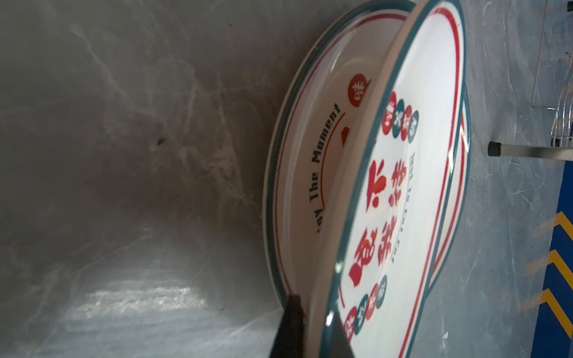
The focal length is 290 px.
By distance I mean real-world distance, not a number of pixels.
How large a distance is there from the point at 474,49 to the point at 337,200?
28.5 cm

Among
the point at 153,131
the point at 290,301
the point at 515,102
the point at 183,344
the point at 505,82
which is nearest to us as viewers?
the point at 290,301

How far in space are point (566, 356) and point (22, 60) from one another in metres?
0.928

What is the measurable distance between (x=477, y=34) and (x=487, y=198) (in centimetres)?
18.2

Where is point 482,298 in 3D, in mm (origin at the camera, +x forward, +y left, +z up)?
(377, -255, -144)

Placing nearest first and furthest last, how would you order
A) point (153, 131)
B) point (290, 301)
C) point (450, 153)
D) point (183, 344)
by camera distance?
point (290, 301) < point (153, 131) < point (183, 344) < point (450, 153)

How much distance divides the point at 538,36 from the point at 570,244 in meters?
0.490

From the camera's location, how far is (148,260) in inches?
4.98

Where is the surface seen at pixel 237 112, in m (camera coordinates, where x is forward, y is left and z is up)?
(0.135, 0.022, 0.029)

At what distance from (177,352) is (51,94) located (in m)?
0.108

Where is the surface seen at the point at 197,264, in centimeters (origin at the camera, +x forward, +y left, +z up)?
(13.9, 3.8, -3.4)

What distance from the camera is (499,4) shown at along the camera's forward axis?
284 millimetres

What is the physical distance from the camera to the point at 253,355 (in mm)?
167

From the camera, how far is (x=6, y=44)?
9.0cm

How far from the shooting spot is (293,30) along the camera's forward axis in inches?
5.63

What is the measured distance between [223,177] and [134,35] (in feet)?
0.204

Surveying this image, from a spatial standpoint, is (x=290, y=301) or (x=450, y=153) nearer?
(x=290, y=301)

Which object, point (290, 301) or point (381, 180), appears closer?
point (290, 301)

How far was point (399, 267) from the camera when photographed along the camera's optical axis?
6.89 inches

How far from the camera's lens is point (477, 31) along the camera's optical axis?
0.860 ft

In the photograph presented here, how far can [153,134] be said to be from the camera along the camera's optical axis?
0.118 m

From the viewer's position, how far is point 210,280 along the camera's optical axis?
14.4cm
